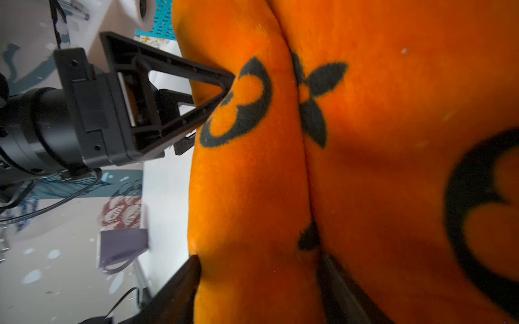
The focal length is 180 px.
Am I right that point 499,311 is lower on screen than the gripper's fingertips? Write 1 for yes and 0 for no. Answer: 1
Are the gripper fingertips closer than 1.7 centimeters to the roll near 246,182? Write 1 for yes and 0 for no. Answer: 0
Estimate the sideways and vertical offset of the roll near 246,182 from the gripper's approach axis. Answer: 0.7 centimeters left, then 3.7 centimeters up
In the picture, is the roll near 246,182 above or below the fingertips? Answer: above
